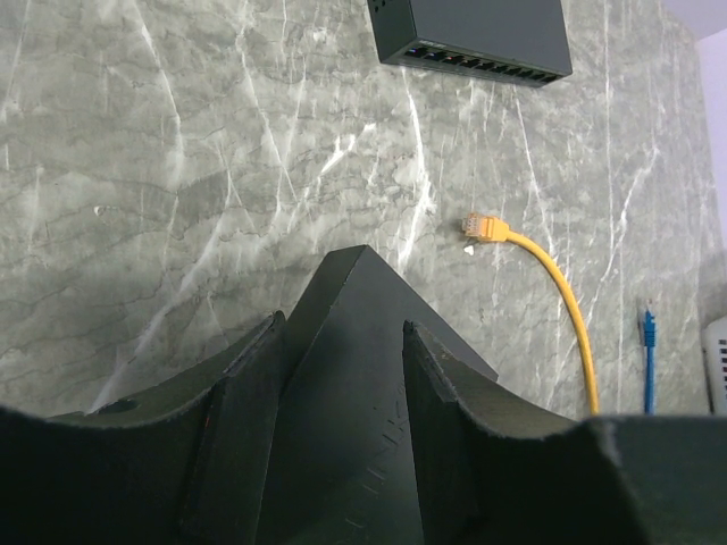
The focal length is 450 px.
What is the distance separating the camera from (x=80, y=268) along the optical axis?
0.13 meters

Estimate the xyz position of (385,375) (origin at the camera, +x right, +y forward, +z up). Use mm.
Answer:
(9, 165, -37)

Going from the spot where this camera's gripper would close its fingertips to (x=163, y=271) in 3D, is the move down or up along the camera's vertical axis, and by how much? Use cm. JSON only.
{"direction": "up", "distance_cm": 1.9}

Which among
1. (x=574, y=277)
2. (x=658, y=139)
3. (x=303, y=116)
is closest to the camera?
(x=303, y=116)

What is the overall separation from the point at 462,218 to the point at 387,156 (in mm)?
60

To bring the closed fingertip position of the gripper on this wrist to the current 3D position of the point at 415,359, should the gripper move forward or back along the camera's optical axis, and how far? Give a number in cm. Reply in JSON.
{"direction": "back", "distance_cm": 3.1}

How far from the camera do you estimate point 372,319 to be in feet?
0.54

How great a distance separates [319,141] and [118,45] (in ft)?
0.26

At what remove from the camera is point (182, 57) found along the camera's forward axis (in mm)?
153

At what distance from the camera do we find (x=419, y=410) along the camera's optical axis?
0.366 feet

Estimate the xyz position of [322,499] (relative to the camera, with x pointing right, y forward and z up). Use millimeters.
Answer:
(-13, 143, -72)

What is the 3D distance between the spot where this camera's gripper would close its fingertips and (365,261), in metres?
0.03

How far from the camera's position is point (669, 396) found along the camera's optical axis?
434 millimetres

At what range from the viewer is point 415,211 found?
0.727ft

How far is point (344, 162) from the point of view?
0.640 feet

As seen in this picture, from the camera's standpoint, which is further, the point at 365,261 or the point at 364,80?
the point at 364,80

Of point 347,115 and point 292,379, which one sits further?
point 347,115

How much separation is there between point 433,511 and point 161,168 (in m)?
0.13

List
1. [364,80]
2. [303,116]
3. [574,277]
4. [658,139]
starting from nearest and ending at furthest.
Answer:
[303,116] → [364,80] → [574,277] → [658,139]

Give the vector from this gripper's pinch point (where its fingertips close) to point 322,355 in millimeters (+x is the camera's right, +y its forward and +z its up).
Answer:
(-7, 0, -9)

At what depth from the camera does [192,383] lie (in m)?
0.09

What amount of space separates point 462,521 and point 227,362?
59 millimetres

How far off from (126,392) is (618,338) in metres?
0.37

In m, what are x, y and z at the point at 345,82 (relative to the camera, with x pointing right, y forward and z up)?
(-0.007, 0.200, 0.087)

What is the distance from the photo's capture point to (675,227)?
494mm

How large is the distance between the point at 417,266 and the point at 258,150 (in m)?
0.09

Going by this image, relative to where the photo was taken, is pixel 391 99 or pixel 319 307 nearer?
pixel 319 307
